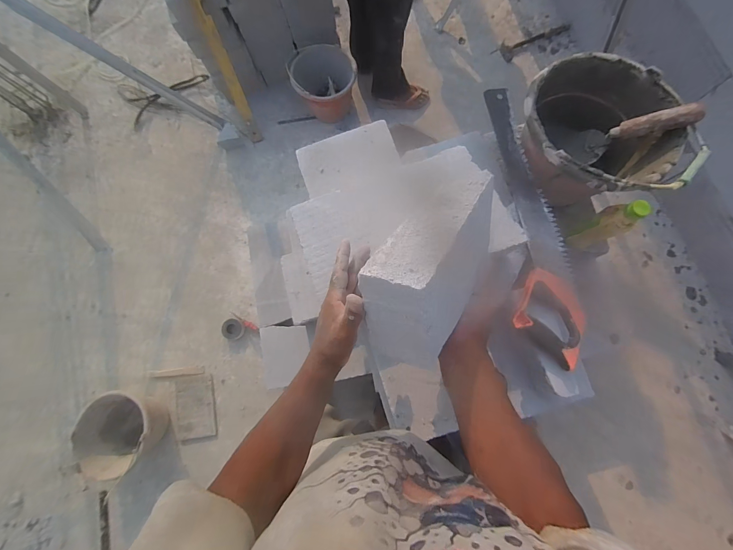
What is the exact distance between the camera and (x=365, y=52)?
50.97 inches

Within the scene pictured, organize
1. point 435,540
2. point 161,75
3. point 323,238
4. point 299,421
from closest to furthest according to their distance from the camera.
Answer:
point 435,540 < point 299,421 < point 323,238 < point 161,75

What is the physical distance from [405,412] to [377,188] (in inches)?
15.53

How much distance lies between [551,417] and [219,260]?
4.981ft

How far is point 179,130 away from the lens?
152.0cm

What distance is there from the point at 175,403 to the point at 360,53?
1.637 m

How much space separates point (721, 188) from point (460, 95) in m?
1.061

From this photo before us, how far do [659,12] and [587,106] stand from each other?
0.978 meters

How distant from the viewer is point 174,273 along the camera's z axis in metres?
1.398

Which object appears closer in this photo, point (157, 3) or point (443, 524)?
point (443, 524)

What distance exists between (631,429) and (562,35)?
179.6 centimetres

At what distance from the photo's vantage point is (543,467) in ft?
1.082

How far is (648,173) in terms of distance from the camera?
0.586 meters

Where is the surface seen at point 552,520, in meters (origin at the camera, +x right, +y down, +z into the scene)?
(0.178, 0.235, 0.305)

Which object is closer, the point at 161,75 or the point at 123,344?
the point at 123,344

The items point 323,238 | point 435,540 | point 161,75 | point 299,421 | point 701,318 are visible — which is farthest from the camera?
point 161,75

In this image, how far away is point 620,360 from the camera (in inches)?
49.58

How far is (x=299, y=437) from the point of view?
37.2 centimetres

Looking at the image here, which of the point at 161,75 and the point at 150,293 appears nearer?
the point at 150,293

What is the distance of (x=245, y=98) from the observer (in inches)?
55.74

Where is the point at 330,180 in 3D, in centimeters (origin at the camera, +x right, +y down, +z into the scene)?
(-7.4, -19.3, 64.8)

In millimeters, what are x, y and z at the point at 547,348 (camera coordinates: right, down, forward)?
(310, 127, 546)

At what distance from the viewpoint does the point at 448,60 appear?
5.086 feet
